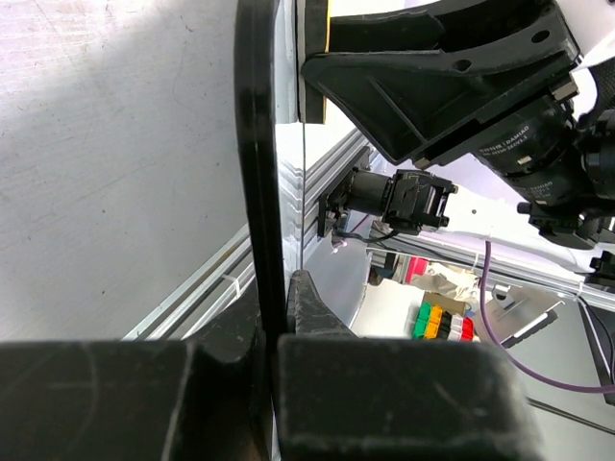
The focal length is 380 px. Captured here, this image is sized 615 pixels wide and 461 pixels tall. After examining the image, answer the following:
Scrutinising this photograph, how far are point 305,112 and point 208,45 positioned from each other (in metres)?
0.071

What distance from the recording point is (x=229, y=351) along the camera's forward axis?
0.237 ft

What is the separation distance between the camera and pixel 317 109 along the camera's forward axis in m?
0.218

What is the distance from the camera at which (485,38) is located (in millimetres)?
213

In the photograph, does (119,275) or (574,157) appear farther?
(574,157)

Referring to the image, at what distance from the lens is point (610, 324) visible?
29.35 inches

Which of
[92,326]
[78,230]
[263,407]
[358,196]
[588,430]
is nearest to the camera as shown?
[263,407]

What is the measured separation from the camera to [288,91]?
20.3 centimetres

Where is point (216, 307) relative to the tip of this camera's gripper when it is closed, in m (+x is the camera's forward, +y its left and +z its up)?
(0.168, 0.065, -0.045)

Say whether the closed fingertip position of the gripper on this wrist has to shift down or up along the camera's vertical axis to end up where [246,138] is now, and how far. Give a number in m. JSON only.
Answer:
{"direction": "up", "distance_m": 0.031}

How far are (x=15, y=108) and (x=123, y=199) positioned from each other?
2.59 inches

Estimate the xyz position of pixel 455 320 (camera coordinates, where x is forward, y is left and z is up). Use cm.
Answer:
(283.9, -117.7, -65.1)

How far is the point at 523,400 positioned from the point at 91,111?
0.616ft

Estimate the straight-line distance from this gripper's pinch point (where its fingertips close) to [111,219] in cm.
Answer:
10.4

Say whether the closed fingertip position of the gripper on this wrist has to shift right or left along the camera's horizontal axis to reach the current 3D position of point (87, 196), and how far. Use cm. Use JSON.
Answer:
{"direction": "left", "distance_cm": 9.4}

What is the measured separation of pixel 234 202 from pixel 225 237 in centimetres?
2.9

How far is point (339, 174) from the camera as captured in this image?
0.535 meters

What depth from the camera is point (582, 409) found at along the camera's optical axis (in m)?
2.717

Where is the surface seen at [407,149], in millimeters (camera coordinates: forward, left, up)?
(221, -63, 50)

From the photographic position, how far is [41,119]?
0.484 feet

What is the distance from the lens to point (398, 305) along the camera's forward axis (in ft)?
9.783

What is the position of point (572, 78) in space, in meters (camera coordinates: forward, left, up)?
(0.174, -0.127, 0.073)

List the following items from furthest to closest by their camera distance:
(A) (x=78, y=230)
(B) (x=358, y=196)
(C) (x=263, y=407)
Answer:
(B) (x=358, y=196) > (A) (x=78, y=230) > (C) (x=263, y=407)

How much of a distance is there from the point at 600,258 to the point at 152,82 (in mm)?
530

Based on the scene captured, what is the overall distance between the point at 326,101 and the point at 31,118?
144 millimetres

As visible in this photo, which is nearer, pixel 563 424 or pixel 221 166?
pixel 221 166

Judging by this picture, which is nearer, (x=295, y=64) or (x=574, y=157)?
(x=295, y=64)
